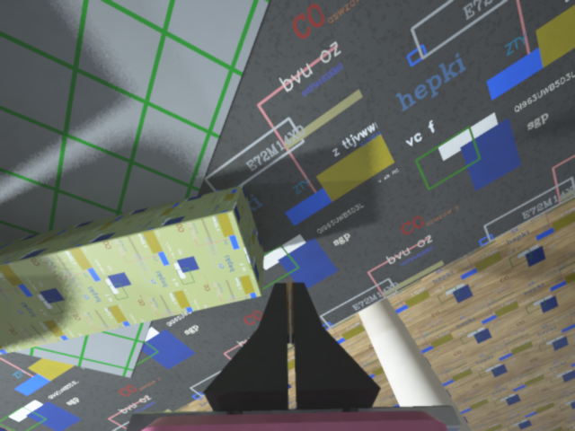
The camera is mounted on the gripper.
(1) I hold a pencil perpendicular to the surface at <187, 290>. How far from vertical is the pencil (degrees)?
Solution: 0 deg
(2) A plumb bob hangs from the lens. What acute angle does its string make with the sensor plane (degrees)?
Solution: 67 deg
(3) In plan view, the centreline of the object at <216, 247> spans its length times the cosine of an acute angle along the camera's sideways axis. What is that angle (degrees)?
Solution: 13 deg
